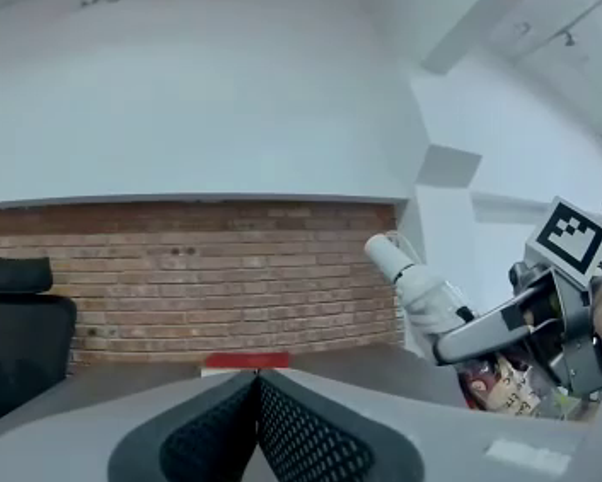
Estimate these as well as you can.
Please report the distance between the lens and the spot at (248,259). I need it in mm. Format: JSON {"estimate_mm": 1167}
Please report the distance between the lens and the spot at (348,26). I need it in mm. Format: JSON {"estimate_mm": 1465}
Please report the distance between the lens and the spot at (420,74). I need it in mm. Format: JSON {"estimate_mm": 1256}
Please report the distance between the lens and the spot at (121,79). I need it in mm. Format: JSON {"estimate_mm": 974}
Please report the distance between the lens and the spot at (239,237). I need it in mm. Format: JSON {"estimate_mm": 1172}
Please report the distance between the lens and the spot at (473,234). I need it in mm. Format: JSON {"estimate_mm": 1355}
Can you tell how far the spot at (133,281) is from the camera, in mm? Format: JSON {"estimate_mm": 994}
